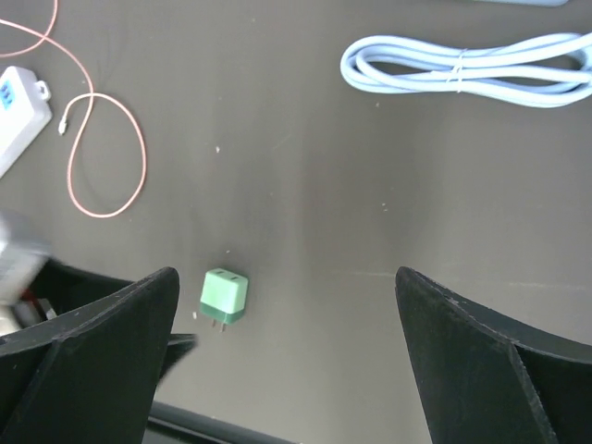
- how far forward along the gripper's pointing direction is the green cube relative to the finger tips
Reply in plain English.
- About 9.3 centimeters along the axis.
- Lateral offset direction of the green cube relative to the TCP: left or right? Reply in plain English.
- Confirmed: left.
